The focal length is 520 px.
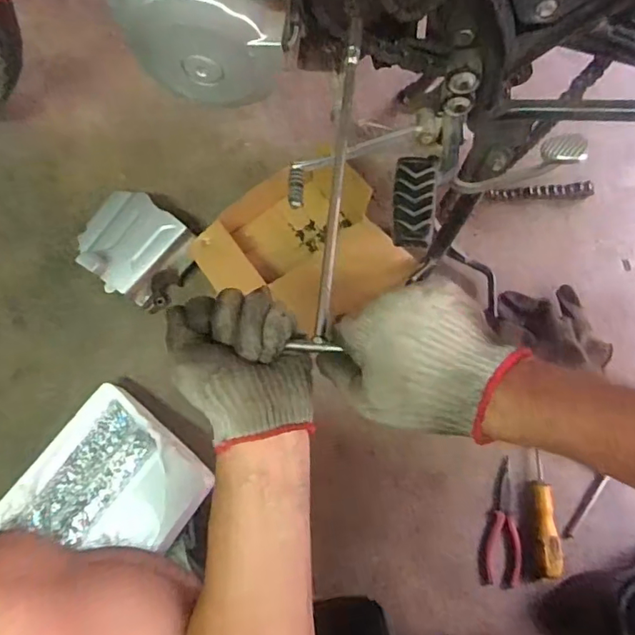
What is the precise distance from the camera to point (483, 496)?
0.722 metres

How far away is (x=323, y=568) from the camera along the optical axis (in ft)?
2.340

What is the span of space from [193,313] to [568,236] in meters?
0.680

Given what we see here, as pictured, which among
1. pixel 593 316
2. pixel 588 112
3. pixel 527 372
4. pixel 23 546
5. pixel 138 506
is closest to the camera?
pixel 527 372

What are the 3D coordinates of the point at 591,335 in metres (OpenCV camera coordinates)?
(0.408, 0.025, 0.767)

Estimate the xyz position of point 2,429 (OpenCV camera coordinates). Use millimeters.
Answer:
(-447, 157, 759)

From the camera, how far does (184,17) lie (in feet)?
1.294

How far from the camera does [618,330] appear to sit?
797mm

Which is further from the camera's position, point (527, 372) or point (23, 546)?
point (23, 546)

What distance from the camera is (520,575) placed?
69.3 cm

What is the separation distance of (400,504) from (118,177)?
0.665 m

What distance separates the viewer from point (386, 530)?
71.2 cm

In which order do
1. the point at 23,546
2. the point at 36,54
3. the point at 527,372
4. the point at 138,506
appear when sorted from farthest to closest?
the point at 36,54 → the point at 138,506 → the point at 23,546 → the point at 527,372

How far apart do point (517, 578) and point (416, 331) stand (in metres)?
0.531

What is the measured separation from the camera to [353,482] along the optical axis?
732 mm

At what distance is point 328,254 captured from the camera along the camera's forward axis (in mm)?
398

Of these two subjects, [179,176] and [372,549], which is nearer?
[372,549]

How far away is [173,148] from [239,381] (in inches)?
24.96

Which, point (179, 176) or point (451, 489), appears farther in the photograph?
point (179, 176)

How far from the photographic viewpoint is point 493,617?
0.689 metres

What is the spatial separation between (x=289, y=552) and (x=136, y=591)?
0.100m

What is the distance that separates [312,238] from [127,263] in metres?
0.274

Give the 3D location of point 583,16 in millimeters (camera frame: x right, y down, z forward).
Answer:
(209, -236, 386)
